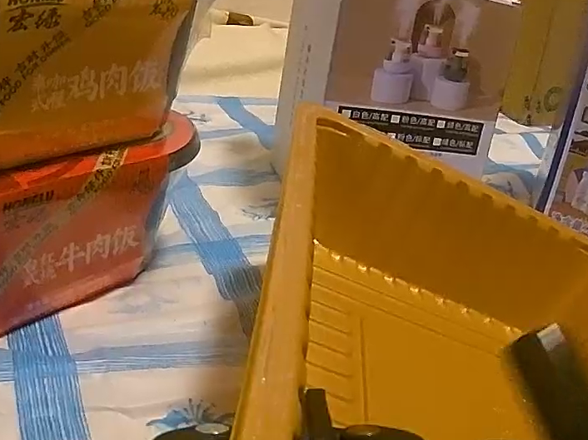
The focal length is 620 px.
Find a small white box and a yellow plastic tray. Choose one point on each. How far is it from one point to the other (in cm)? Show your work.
Small white box: at (408, 49), depth ≈ 38.9 cm
Yellow plastic tray: at (403, 274), depth ≈ 34.4 cm
Offset across the image ≈ 14.6 cm
Depth offset = 38.9 − 34.4 = 4.5 cm
Distance = √(offset across the image² + depth offset²) = √(14.6² + 4.5²) = 15.3 cm
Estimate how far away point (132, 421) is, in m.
0.250
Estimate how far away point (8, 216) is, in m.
0.249
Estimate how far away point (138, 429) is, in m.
0.248
